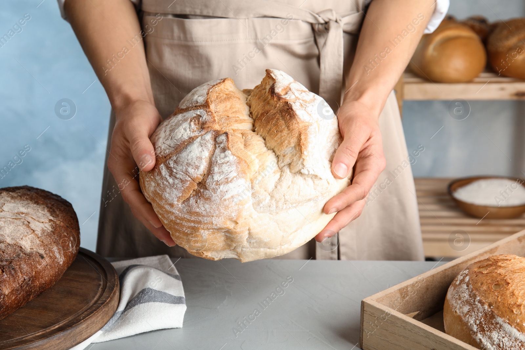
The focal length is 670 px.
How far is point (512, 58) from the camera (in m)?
1.337
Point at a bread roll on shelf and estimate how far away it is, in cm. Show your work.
Location: (449, 54)
Edges: (408, 63), (484, 47)
Apparent size = sqrt((484 - 408)^2 + (63 - 47)^2) = 78 px
True size: about 15.6 cm
Depth = focal length * true size / apparent size = 670 * 15.6 / 78 = 134.0 cm
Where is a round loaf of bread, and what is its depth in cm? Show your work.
Location: (244, 168)
Edges: (160, 218), (334, 115)
Apparent size = sqrt((334 - 160)^2 + (218 - 115)^2) = 202 px
True size: about 23.1 cm
Depth = focal length * true size / apparent size = 670 * 23.1 / 202 = 76.6 cm
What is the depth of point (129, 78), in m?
0.923
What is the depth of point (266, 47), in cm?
96.0
